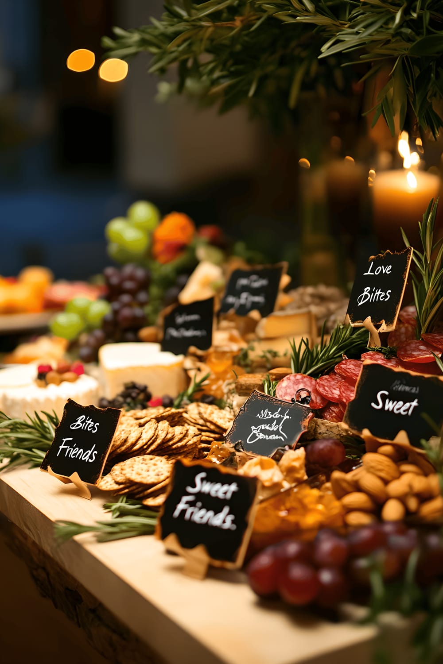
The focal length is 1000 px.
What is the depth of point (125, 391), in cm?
84.4
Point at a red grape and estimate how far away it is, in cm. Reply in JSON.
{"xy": [263, 573], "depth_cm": 53.8}
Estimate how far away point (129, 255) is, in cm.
114.5
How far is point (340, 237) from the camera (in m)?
0.970
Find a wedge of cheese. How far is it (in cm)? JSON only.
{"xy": [141, 368], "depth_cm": 86.1}
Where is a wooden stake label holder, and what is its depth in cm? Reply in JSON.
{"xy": [207, 516], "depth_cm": 57.6}
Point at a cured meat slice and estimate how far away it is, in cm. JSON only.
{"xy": [298, 384], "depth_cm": 70.1}
